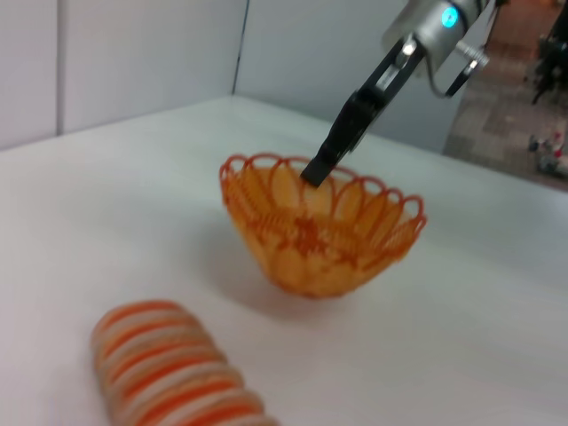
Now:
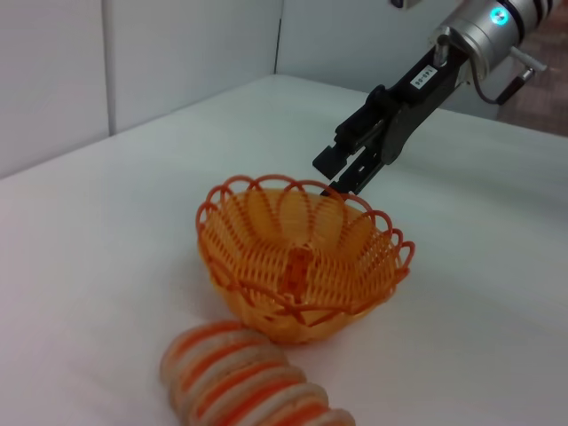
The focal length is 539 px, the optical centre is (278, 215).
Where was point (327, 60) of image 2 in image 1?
[288, 85]
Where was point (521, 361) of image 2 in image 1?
[441, 371]
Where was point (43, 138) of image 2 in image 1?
out of view
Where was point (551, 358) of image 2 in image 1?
[470, 369]
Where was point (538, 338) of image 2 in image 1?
[459, 351]
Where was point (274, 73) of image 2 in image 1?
[233, 94]
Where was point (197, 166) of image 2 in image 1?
[148, 173]
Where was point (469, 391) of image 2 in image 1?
[388, 395]
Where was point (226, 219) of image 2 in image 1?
moved
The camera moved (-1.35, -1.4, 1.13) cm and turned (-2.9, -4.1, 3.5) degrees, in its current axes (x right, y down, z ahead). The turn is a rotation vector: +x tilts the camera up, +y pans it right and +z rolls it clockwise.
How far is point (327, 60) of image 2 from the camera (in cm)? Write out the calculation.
Match in image 1: (288, 85)
Lens distortion: small
With the camera's turn undone = (288, 85) rotated by (2.9, 4.1, -3.5) degrees = (318, 54)
Disparity in x = 318 - 327 = -9 px, too small to triangulate
Estimated depth ≈ 87.1 cm
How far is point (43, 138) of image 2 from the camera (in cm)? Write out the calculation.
Match in image 1: out of view, so can't triangulate
Estimated depth ≈ 50.1 cm
